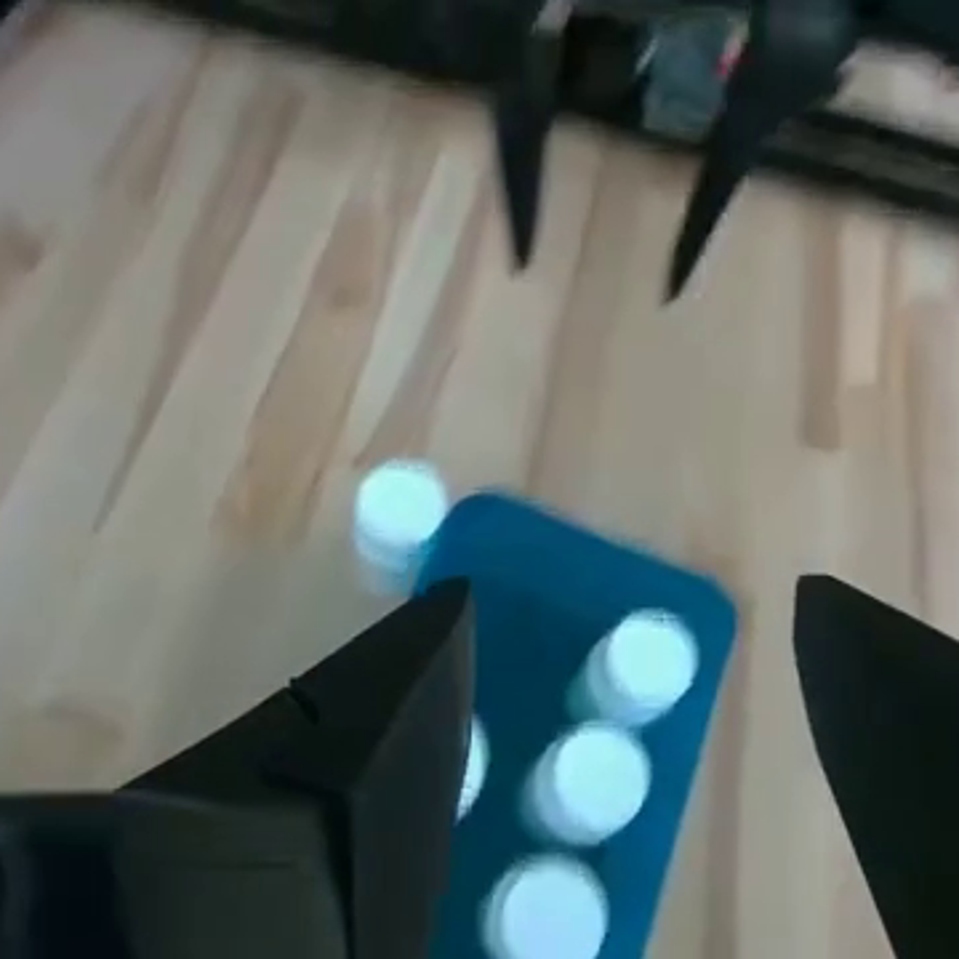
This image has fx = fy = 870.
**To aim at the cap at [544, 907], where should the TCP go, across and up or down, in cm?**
left by 2.0 centimetres / down by 18.1 centimetres

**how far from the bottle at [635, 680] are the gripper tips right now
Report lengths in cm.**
23.2 centimetres

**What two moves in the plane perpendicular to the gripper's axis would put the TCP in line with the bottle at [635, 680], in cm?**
right by 1.3 centimetres / down by 13.6 centimetres

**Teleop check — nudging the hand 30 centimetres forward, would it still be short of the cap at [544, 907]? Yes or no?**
no

